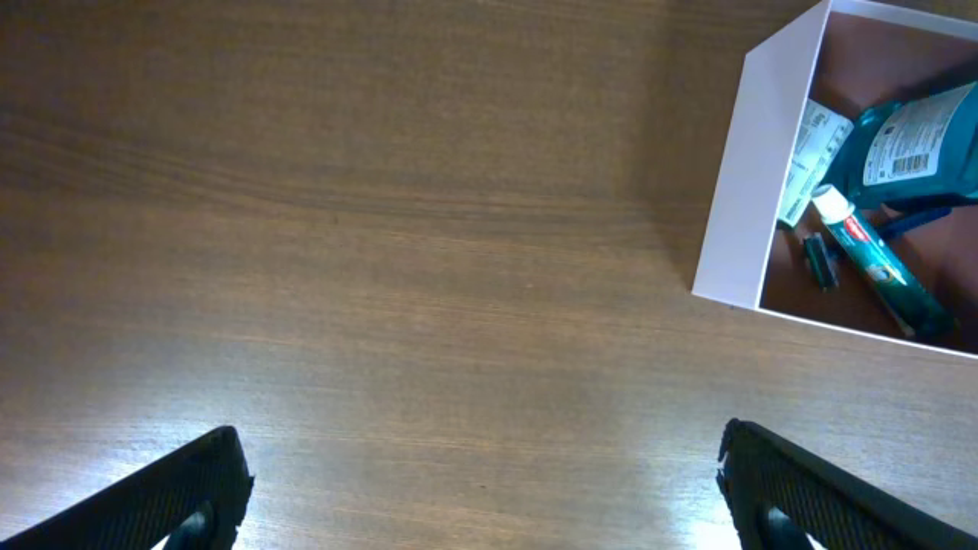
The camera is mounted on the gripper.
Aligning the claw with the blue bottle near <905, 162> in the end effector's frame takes 26.2 centimeters to the right and 0.0 centimeters up.
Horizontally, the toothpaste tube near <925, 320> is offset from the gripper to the right.
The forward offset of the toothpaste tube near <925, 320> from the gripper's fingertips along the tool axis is 24.4 centimeters.
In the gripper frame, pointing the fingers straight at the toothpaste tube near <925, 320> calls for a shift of 32.4 centimeters to the right and 11.8 centimeters down.
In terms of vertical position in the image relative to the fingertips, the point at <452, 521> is further down.
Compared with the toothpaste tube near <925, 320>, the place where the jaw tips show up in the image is lower.
